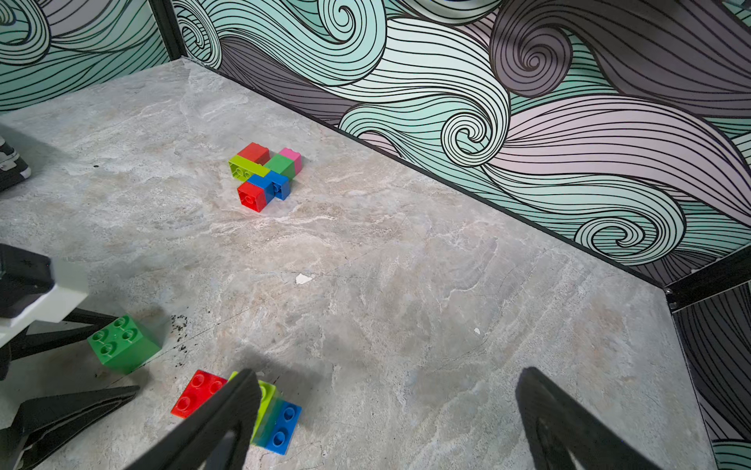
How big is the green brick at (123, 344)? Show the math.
Physical span ≈ 4.8 cm
Opposite edges: (109, 324), (138, 366)
Apparent span = √((138 - 109)² + (366 - 324)²) = 51 px
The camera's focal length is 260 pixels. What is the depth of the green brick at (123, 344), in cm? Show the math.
Depth = focal length · physical span / apparent span = 260 · 4.8 / 51 = 24.5 cm
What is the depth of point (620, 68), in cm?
38.1
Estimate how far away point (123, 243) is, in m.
0.343
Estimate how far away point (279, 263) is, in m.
0.368
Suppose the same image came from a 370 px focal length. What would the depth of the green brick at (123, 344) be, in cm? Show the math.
Depth = focal length · physical span / apparent span = 370 · 4.8 / 51 = 34.8 cm
